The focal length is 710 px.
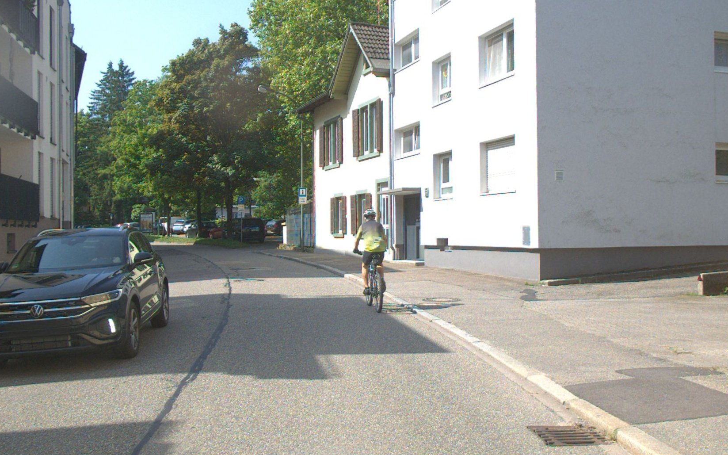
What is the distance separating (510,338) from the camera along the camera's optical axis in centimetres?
949

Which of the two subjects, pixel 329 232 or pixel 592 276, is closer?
pixel 592 276

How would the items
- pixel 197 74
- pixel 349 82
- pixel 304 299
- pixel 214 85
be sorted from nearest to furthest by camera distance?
pixel 304 299 → pixel 349 82 → pixel 214 85 → pixel 197 74

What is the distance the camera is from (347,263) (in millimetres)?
25414

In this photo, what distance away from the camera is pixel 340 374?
7.38 metres

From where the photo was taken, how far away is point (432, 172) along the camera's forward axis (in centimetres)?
2260

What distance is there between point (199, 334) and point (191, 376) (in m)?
2.99

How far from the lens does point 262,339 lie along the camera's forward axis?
31.6ft

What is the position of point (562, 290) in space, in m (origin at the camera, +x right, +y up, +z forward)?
(4.40, -1.33, 15.85)

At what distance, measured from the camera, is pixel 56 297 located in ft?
27.3

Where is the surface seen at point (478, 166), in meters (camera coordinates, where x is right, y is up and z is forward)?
(3.17, 1.62, 19.86)

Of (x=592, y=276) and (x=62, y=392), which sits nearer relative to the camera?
(x=62, y=392)

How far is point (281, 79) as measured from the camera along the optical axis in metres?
44.6

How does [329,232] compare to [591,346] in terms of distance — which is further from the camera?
[329,232]

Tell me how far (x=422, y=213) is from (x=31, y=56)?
14.5 meters

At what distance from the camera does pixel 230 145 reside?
145ft

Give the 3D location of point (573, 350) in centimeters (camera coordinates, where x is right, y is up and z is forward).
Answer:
(246, -138, 840)

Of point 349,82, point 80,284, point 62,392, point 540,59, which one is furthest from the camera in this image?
point 349,82

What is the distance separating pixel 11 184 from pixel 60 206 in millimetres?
7661

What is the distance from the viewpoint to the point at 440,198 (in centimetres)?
2209

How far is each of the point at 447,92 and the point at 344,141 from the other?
30.7ft

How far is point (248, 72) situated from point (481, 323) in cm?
3896

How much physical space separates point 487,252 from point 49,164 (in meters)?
17.5
